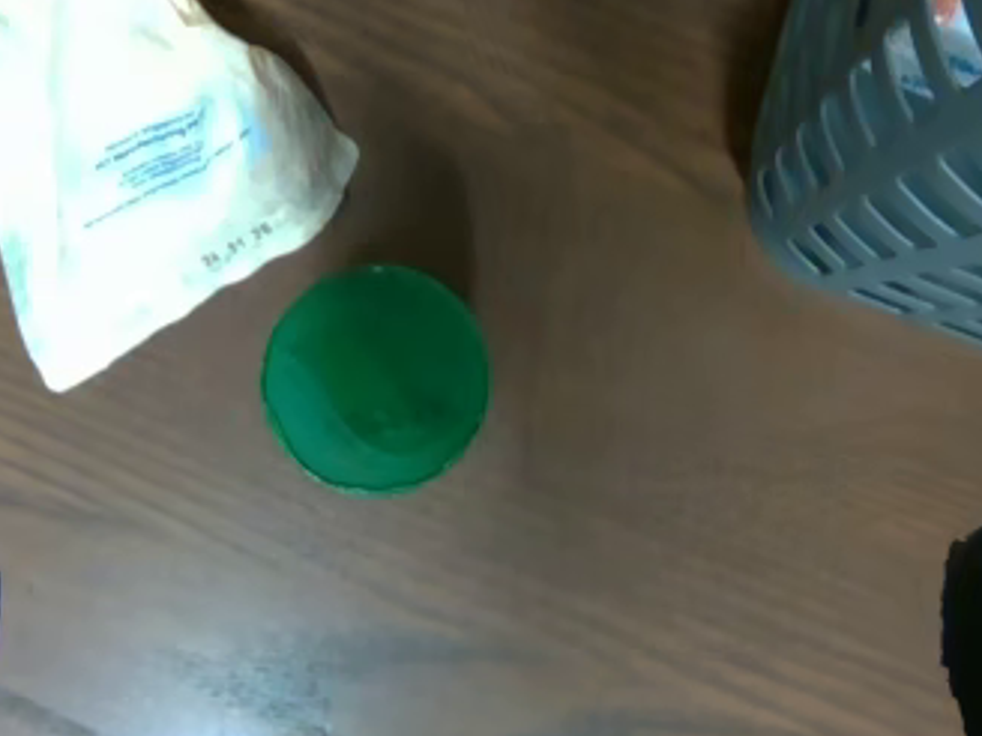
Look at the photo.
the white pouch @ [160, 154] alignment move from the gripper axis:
Left by 4.1 inches / down by 1.9 inches
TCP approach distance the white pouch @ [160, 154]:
9.3 inches
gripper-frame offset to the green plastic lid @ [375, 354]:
Left by 1.0 inches / down by 3.2 inches / forward by 6.4 inches
